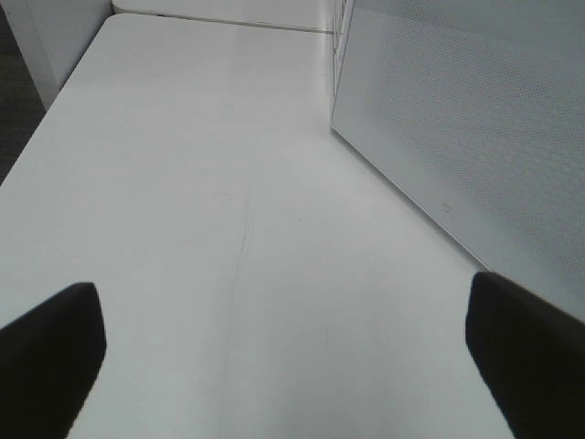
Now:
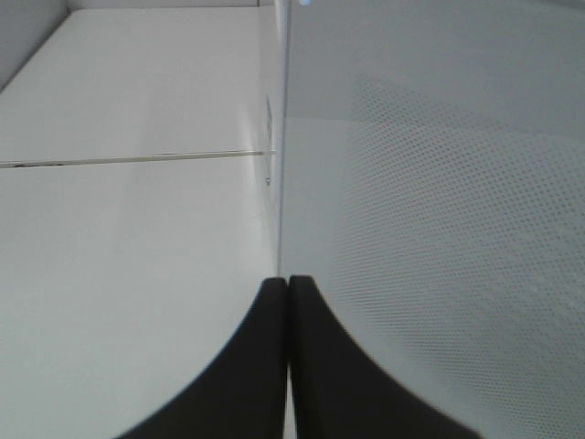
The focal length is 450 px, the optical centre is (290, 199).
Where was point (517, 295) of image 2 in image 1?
[453, 101]
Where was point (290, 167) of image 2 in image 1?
[354, 29]
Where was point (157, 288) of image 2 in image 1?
[255, 106]
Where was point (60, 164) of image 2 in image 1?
[187, 18]
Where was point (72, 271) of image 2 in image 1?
[202, 87]
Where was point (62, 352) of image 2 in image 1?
[201, 128]
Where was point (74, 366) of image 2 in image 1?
[208, 135]
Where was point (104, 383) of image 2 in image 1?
[225, 146]
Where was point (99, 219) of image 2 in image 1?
[216, 60]
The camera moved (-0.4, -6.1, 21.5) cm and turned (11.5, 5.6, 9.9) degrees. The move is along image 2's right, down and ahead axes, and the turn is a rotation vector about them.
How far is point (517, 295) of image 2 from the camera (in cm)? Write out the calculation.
In image 1: (453, 101)
Lens distortion: small
Corrected for the turn = (453, 101) rotated by (-11.5, -5.6, -9.9) degrees = (391, 173)
Parallax in x = 391 - 517 = -126 px
Pixels from centre = 391 - 290 = 101 px
Depth = (focal length · move right - pixels from centre · move ahead) / parallax = (450 · (-0.4) - 101 · 21.5) / (-126) = (-180 - 2171.5) / (-126) = -2351.5 / (-126) = 18.7 cm
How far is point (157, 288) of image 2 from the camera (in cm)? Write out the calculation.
In image 1: (255, 106)
Lens distortion: small
Corrected for the turn = (255, 106) rotated by (-11.5, -5.6, -9.9) degrees = (204, 208)
Parallax in y = 208 - 288 = -80 px
Pixels from centre = 208 - 199 = 9 px
Depth = (focal length · move down - pixels from centre · move ahead) / parallax = (450 · (-6.1) - 9 · 21.5) / (-80) = (-2745 - 193.5) / (-80) = -2938.5 / (-80) = 36.7 cm
